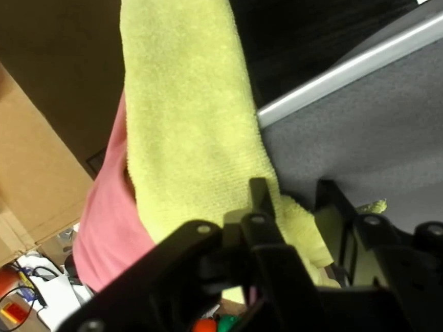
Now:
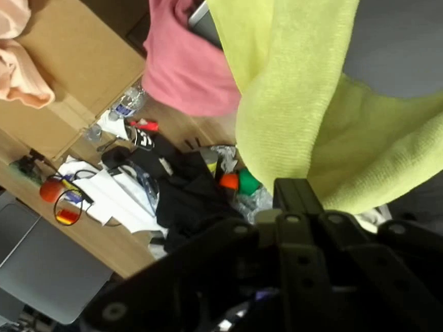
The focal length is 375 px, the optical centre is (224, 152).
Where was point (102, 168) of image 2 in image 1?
[63, 272]
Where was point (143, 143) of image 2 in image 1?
hidden
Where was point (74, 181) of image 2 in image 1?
[32, 277]
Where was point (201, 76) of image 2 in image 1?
hidden
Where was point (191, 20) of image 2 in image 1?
hidden
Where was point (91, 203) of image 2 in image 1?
[43, 306]
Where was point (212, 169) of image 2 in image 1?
hidden
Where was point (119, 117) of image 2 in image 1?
hidden
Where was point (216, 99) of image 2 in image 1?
hidden
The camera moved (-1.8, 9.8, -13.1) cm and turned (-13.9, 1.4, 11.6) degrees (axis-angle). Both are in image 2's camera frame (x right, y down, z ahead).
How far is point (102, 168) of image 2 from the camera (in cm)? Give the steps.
Match in image 1: (63, 272)
Lens distortion: small
Without the rotation = (63, 272) rotated by (13.9, -1.4, -11.6) degrees = (79, 207)
Shift in y = 207 - 168 = 39 px
Pixels from centre = 207 - 152 = 55 px
Depth = (focal length * move down - pixels from centre * move ahead) / shift = (375 * 9.8 - 55 * (-13.1)) / 39 = (3675 - (-720.5)) / 39 = 4395.5 / 39 = 112.7 cm
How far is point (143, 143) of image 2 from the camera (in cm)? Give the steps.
Match in image 1: hidden, so can't triangulate
Estimated depth ≈ 99.9 cm
